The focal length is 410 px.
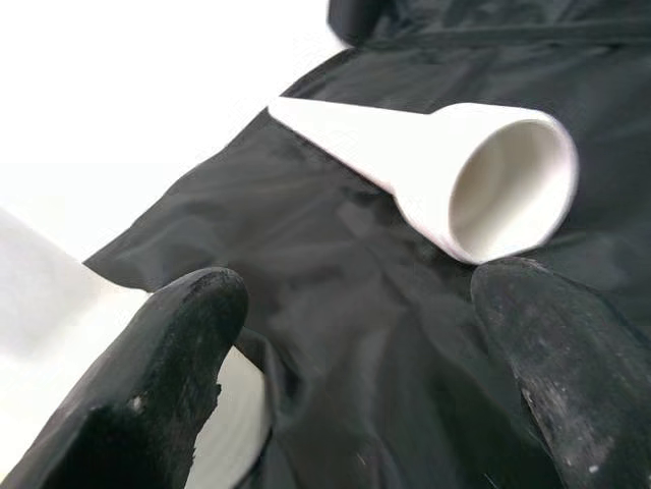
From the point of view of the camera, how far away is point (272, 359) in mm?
167

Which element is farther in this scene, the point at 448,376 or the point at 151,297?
the point at 448,376

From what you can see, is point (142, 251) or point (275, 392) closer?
point (275, 392)

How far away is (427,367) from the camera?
5.11 inches

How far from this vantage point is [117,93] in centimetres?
43.9

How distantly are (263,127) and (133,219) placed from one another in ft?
0.623

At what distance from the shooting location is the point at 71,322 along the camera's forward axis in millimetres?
125

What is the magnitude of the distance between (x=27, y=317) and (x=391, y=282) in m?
0.125

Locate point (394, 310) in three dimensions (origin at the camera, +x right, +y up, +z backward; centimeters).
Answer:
(2.7, -2.8, -16.0)

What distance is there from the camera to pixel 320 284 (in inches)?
7.67

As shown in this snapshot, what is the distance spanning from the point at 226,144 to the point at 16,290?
1.269ft

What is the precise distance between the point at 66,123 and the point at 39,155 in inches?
1.89

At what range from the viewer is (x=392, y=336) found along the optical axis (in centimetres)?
14.8

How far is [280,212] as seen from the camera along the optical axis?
28.0 centimetres

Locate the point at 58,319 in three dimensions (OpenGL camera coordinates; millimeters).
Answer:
(-80, -24, -122)

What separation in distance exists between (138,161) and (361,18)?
0.336m

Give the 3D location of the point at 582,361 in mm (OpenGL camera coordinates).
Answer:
(41, -20, -66)

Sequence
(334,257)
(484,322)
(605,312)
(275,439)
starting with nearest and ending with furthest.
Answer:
(605,312)
(484,322)
(275,439)
(334,257)

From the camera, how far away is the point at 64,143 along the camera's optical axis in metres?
0.448

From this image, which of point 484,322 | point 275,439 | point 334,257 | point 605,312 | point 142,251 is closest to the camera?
point 605,312

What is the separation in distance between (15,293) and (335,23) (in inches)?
21.22

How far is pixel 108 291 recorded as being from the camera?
0.141 m

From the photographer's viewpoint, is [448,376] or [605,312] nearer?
[605,312]
